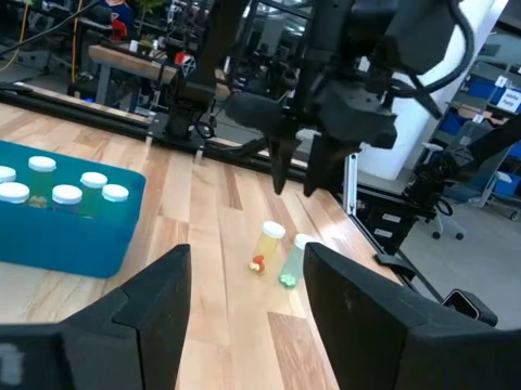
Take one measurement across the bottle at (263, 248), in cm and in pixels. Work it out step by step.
Physical size ≈ 6.5 cm
Edges: (253, 270), (276, 224)
Size in pixels = √((276 − 253)² + (270 − 224)²) = 51 px
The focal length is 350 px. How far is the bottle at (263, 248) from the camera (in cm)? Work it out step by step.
Depth = focal length × physical size ÷ size in pixels = 350 × 6.5 ÷ 51 = 44.6 cm
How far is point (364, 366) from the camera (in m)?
0.072
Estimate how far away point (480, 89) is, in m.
4.423
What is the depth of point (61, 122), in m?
0.695
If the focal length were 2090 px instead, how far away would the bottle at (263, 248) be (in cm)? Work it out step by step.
Depth = focal length × physical size ÷ size in pixels = 2090 × 6.5 ÷ 51 = 266.4 cm
